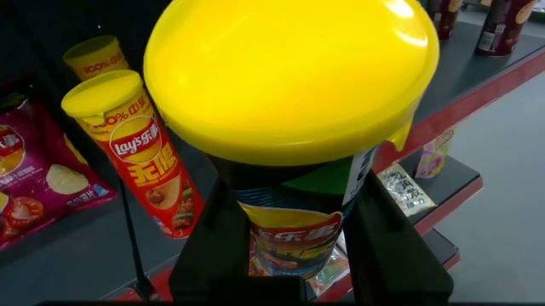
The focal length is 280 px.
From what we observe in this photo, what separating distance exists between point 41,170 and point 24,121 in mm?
77

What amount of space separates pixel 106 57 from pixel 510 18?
2.305 ft

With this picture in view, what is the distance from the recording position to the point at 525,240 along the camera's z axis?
121.6 cm

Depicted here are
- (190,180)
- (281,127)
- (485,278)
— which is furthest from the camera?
(485,278)

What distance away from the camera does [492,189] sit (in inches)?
55.96

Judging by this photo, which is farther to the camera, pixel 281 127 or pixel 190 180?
pixel 190 180

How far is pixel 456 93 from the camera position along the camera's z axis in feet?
1.564

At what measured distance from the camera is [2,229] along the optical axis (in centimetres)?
39.6

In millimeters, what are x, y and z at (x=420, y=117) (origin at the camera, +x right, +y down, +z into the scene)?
(234, -66, 441)

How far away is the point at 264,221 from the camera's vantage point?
79mm

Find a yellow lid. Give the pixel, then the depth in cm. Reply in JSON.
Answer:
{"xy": [289, 76], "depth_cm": 5.4}

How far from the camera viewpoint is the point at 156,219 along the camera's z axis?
335 millimetres

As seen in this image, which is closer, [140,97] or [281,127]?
[281,127]

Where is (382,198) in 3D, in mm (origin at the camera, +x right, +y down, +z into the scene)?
(34, 12, 86)

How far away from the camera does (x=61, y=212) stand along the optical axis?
1.362 ft

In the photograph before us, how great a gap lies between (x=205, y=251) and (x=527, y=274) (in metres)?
1.522

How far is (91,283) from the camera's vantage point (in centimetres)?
33.7

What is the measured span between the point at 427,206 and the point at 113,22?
2.824 ft
